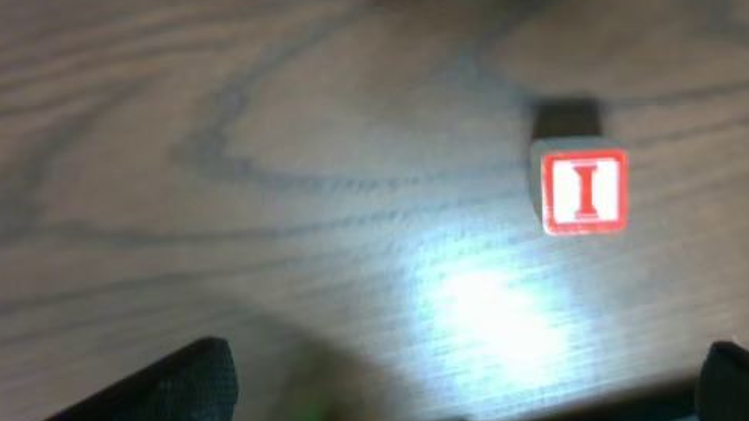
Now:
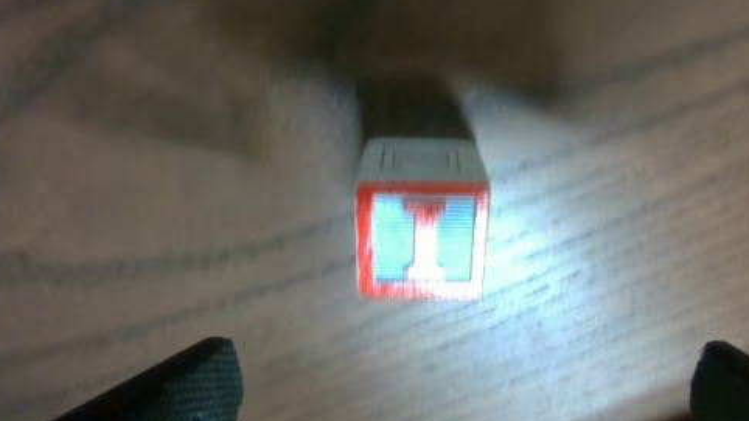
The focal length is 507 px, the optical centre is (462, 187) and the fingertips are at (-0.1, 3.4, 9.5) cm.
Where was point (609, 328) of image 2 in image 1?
[631, 291]
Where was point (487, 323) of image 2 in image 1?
[545, 270]
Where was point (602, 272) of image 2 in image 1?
[630, 243]
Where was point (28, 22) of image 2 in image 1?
[309, 9]
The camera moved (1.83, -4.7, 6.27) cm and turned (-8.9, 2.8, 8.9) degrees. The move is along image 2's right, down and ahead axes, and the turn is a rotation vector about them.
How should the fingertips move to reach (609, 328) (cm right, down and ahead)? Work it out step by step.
In image 1: (631, 291)
Lens distortion: small
With the camera's turn undone = (631, 291) rotated by (8.9, -2.8, -8.9) degrees = (609, 186)
Disparity in y = 186 - 328 = -142 px
Pixels from centre = 186 - 187 = -1 px
Depth = (focal length · move down - pixels from centre · move ahead) / disparity = (507 · (-4.7) - (-1) · 6.27) / (-142) = (-2382.9 - (-6.27)) / (-142) = -2376.63 / (-142) = 16.7 cm
Right of the camera = (x - centre x) · depth / focal length = (609 - 462) · 16.7 / 507 = 4.8 cm
Down from the camera = (y - centre y) · depth / focal length = (328 - 187) · 16.7 / 507 = 4.6 cm
Offset = (right, down, depth) - fingertips = (4.8, 4.6, 16.7) - (-0.1, 3.4, 9.5) = (4.9, 1.2, 7.2) cm
Would closing now pinch that exact spot? no
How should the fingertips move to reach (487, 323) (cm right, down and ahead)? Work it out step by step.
In image 1: (545, 270)
Lens distortion: small
With the camera's turn undone = (545, 270) rotated by (8.9, -2.8, -8.9) degrees = (525, 179)
Disparity in y = 179 - 323 = -144 px
Pixels from centre = 179 - 187 = -8 px
Depth = (focal length · move down - pixels from centre · move ahead) / disparity = (507 · (-4.7) - (-8) · 6.27) / (-144) = (-2382.9 - (-50.16)) / (-144) = -2332.74 / (-144) = 16.2 cm
Right of the camera = (x - centre x) · depth / focal length = (487 - 462) · 16.2 / 507 = 0.8 cm
Down from the camera = (y - centre y) · depth / focal length = (323 - 187) · 16.2 / 507 = 4.3 cm
Offset = (right, down, depth) - fingertips = (0.8, 4.3, 16.2) - (-0.1, 3.4, 9.5) = (0.9, 0.9, 6.7) cm
Would closing now pinch that exact spot? no
